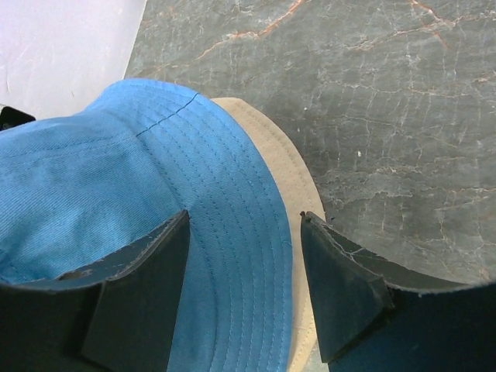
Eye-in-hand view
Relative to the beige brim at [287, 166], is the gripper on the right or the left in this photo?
Left.

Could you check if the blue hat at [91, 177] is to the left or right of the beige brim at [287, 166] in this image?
Left.

